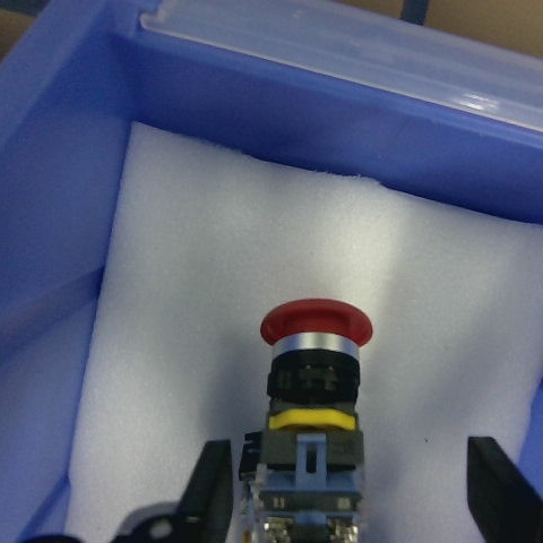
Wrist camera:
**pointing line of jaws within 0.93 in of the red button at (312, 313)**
No.

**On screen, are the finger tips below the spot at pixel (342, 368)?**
Yes.

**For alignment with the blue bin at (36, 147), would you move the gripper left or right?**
left

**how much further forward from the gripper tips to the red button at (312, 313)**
Approximately 1.4 cm.

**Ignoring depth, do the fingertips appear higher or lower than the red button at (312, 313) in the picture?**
Lower.

